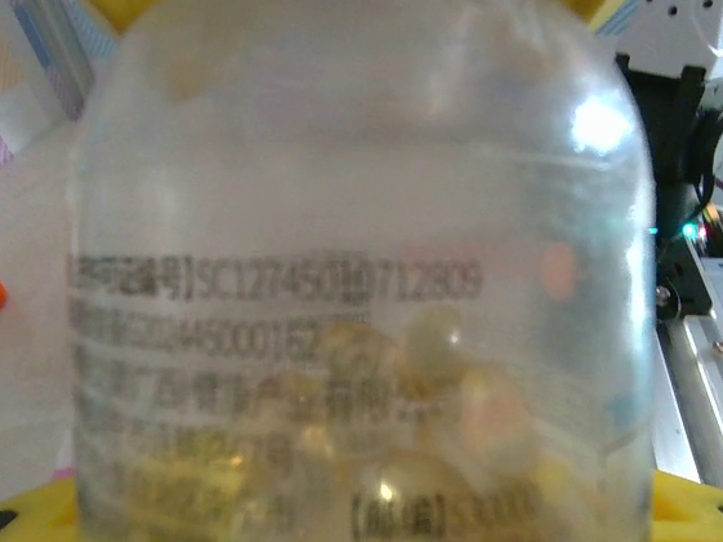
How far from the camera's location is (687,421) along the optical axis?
0.30 m

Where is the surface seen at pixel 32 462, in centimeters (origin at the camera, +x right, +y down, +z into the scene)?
(-21.5, 12.5, 32.9)

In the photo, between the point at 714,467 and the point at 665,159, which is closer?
the point at 714,467

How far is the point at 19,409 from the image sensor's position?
0.36 meters

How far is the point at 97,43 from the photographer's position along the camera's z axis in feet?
2.55

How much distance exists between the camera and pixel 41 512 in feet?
0.20

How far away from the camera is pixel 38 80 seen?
758 mm

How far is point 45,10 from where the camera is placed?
2.408 feet

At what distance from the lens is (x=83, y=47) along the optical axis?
0.78 metres

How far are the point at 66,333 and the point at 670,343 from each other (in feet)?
1.53

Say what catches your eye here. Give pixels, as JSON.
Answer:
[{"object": "bottle", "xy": [355, 263]}]

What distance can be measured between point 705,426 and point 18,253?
2.019 ft

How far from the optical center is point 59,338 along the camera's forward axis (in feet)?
1.36

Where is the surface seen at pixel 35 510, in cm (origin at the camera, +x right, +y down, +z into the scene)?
(-3.9, 2.9, 6.1)

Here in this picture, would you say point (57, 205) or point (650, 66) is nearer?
point (650, 66)

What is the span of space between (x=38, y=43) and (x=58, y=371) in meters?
0.61

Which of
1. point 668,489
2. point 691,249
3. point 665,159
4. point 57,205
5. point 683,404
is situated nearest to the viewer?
point 668,489

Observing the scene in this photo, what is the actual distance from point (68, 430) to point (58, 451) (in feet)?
0.05
